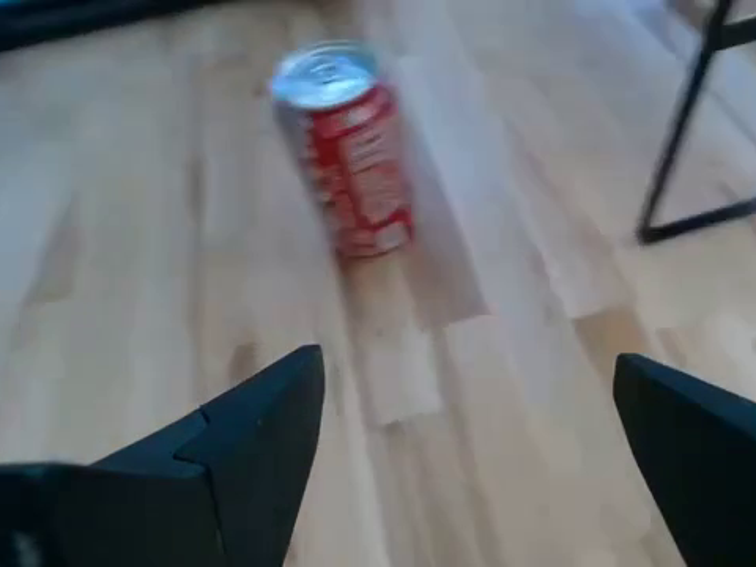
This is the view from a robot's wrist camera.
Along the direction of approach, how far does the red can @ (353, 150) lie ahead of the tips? The red can @ (353, 150) is 0.173 m ahead.
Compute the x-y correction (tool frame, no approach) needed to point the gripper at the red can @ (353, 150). Move 0.051 m left and 0.028 m up to align with the red can @ (353, 150).
